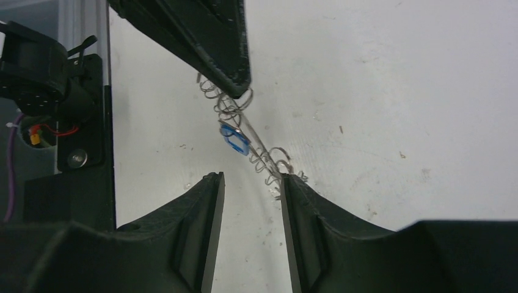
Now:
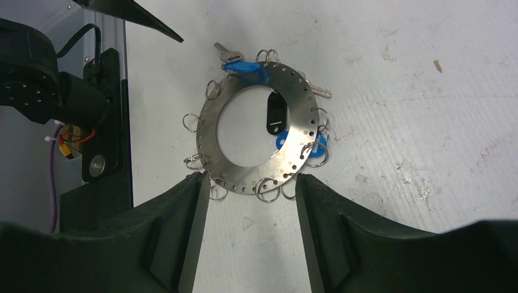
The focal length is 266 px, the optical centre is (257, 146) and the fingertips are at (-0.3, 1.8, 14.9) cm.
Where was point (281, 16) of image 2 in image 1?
[253, 71]
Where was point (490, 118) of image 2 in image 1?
[361, 163]
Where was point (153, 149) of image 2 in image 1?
[137, 151]
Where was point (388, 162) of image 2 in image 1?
[310, 180]
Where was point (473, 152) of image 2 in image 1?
[352, 179]
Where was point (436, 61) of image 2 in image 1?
[340, 126]
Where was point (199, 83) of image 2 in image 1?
[183, 105]
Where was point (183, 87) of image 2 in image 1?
[168, 105]
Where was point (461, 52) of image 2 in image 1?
[352, 124]
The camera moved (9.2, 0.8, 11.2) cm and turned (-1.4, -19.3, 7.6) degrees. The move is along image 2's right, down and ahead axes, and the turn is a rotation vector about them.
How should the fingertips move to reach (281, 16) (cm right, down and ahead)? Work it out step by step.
Same point in image 1: (253, 71)
Lens distortion: small
Without the rotation = (253, 71) rotated by (1.4, 19.3, -7.6) degrees = (334, 55)
Disparity in x = 334 - 281 = 53 px
Pixels from centre = 334 - 257 = 77 px
Depth = (focal length * move right - pixels from centre * move ahead) / disparity = (266 * 9.2 - 77 * 11.2) / 53 = (2447.2 - 862.4) / 53 = 1584.8 / 53 = 29.9 cm
Right of the camera ≈ 2.8 cm
Down from the camera ≈ -14.8 cm
Offset = (right, down, depth) - fingertips = (2.8, -14.8, 29.9) - (-0.3, 1.8, 14.9) = (3.1, -16.6, 15.0) cm
Between the fingers? no
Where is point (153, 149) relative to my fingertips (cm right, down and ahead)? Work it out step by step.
Same point in image 1: (137, 151)
Lens distortion: small
Without the rotation = (137, 151) rotated by (1.4, 19.3, -7.6) degrees = (235, 153)
Disparity in x = 235 - 153 = 82 px
Pixels from centre = 235 - 257 = -22 px
Depth = (focal length * move right - pixels from centre * move ahead) / disparity = (266 * 9.2 - (-22) * 11.2) / 82 = (2447.2 - (-246.4)) / 82 = 2693.6 / 82 = 32.8 cm
Right of the camera = (x - centre x) * depth / focal length = (153 - 257) * 32.8 / 266 = -12.8 cm
Down from the camera = (y - centre y) * depth / focal length = (149 - 146) * 32.8 / 266 = 0.4 cm
Offset = (right, down, depth) - fingertips = (-12.8, 0.4, 32.8) - (-0.3, 1.8, 14.9) = (-12.5, -1.4, 17.9) cm
Between the fingers? no
